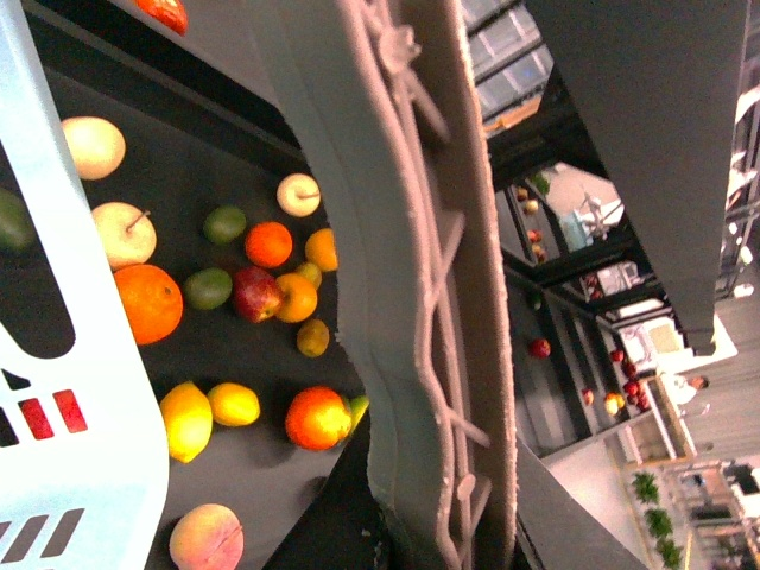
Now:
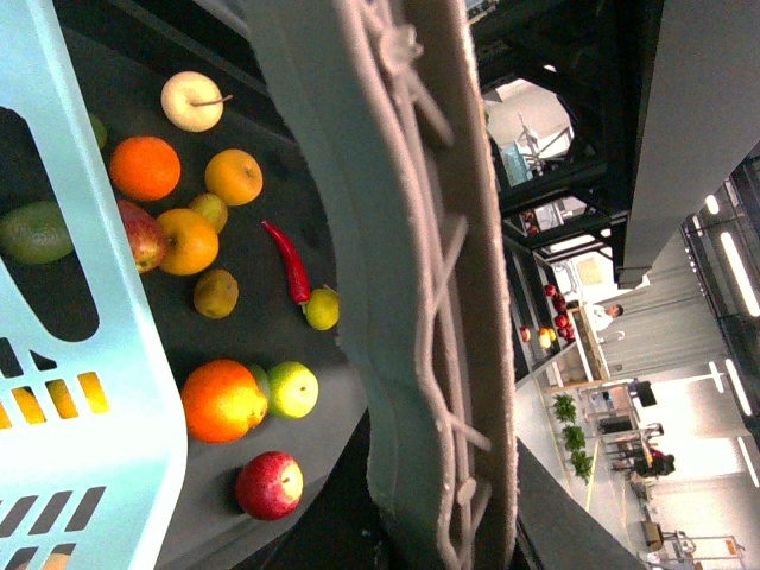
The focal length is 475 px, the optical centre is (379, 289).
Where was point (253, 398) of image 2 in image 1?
[341, 416]
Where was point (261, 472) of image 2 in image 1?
hidden
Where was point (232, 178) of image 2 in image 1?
[325, 250]
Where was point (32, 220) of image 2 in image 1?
[203, 281]
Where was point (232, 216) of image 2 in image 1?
[324, 279]
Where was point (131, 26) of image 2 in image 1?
[261, 146]
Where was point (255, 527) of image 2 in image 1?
hidden
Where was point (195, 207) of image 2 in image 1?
[299, 271]
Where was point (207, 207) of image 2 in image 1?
[308, 271]
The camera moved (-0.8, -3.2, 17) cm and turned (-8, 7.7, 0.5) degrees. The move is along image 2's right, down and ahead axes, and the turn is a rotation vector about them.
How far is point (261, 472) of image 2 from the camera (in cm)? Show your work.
In image 1: hidden, so can't triangulate
Depth ≈ 56.9 cm
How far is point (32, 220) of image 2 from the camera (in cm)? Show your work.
In image 1: (203, 281)
Lens distortion: small
With the camera's turn undone = (203, 281) rotated by (8, -7.7, -0.5) degrees = (123, 213)
Shift in x = 123 - 32 = 91 px
Pixels from centre = 123 - 379 = -256 px
Depth = (focal length · move right - pixels from centre · move ahead) / shift = (475 · (-0.8) - (-256) · 17) / 91 = (-380 - (-4352)) / 91 = 3972 / 91 = 43.6 cm
